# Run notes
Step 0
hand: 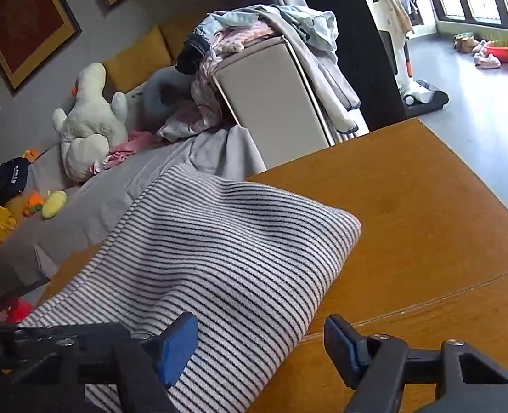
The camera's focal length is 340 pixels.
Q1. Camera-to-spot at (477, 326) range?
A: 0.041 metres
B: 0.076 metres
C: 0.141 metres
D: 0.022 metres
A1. C

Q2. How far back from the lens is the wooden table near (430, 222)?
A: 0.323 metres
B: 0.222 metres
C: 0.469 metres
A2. B

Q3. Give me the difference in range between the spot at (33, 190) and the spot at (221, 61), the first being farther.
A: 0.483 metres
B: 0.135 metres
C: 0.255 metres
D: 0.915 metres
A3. D

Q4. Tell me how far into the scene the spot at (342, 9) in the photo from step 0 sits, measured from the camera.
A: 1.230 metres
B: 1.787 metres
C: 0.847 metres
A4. A

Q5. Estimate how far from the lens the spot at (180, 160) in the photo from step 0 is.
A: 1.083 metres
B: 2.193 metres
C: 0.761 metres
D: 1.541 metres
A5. A

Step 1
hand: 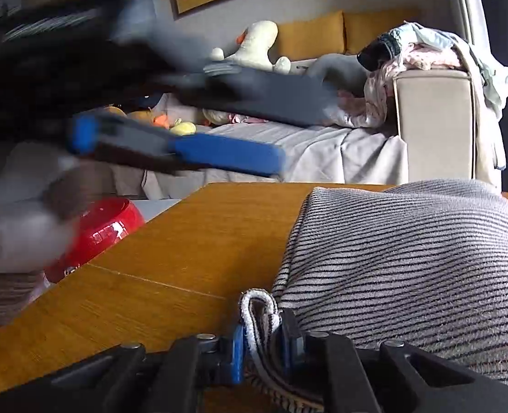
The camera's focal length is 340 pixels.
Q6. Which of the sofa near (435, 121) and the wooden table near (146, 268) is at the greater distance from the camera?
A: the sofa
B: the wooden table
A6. A

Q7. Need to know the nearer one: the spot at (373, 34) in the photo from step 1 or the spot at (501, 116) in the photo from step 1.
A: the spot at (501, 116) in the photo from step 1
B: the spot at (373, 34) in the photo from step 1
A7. A

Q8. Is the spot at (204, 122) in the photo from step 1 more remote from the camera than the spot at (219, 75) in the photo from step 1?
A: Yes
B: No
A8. A

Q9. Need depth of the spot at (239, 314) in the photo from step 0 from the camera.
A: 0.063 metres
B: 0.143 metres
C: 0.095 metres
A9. B

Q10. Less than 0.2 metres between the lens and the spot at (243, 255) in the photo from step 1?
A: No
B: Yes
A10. A

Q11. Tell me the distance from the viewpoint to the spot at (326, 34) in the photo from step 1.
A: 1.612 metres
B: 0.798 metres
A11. A

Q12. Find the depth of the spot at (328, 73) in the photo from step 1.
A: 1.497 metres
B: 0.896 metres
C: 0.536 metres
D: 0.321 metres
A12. A

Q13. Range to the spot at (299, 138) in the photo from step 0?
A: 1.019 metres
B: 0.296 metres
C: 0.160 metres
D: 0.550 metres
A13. A

